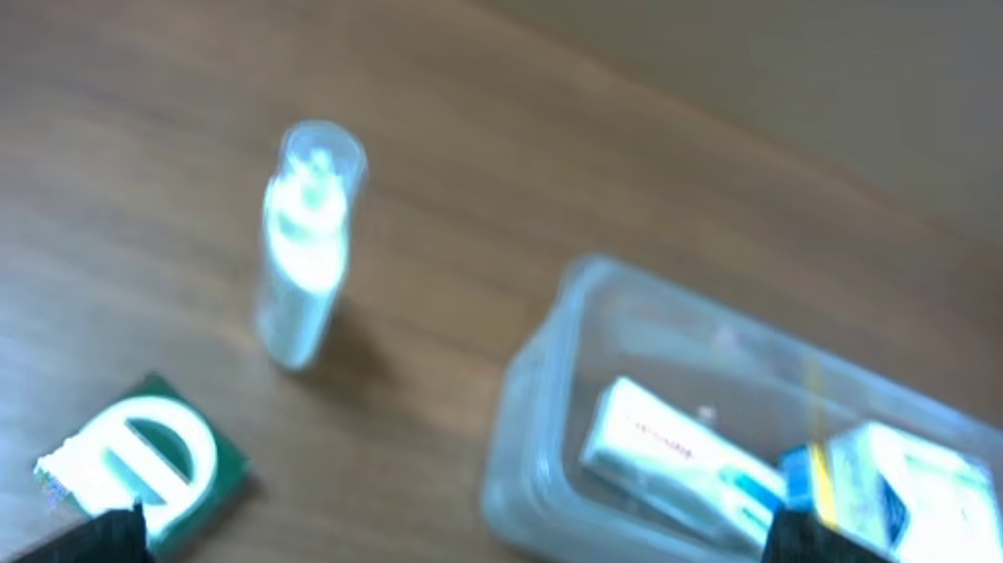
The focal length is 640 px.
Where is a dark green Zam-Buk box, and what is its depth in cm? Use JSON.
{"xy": [149, 455], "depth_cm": 27.3}
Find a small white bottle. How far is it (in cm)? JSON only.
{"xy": [310, 194], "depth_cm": 24.8}
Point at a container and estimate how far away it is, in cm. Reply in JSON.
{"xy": [780, 396], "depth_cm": 36.8}
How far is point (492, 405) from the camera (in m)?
0.374
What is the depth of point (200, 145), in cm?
39.0
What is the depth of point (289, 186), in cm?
25.3
